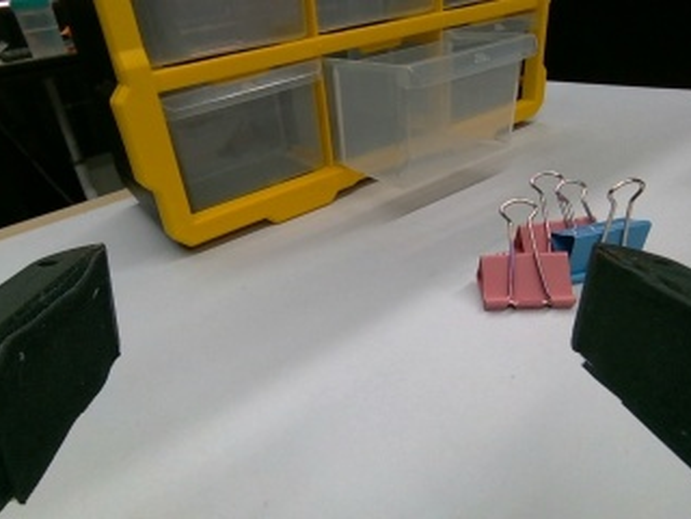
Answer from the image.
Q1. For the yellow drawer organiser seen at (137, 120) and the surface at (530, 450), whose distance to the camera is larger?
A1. I'd go with the yellow drawer organiser seen at (137, 120).

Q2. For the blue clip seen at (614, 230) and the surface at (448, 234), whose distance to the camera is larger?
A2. I'd go with the surface at (448, 234).

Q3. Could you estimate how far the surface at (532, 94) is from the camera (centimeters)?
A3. It's 48.1cm away.

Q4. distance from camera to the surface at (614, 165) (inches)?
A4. About 15.1in from the camera.

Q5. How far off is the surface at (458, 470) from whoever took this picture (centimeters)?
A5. It's 16.3cm away.

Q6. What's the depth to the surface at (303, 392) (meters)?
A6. Maybe 0.199m.

